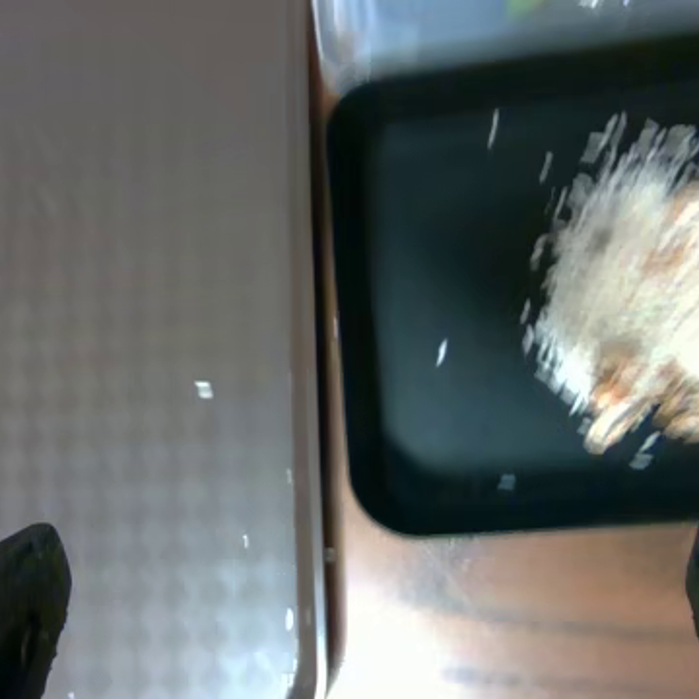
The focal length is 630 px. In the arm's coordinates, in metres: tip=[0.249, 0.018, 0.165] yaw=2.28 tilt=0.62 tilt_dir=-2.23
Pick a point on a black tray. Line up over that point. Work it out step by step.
Black tray: at (472, 463)
Where the gripper would land: (425, 504)
Gap right in the picture ≈ 0.020 m
Gap up in the picture ≈ 0.017 m
Picture right, in the arm's axes = (cos(yaw), sin(yaw)) = (cos(2.28), sin(2.28)) = (-0.651, 0.759)
Picture up, in the arm's axes = (-sin(yaw), cos(yaw)) = (-0.759, -0.651)
Move = gap right × picture right + gap up × picture up = 0.020 × (-0.651, 0.759) + 0.017 × (-0.759, -0.651) = (-0.026, 0.004) m
New position = tip + move = (0.249, 0.018) + (-0.026, 0.004) = (0.223, 0.022) m
Length of the move = √((-0.026)² + 0.004²) = 0.026 m
Lined up before moving (within 0.02 m)? 0.026 ≥ 0.02, so no
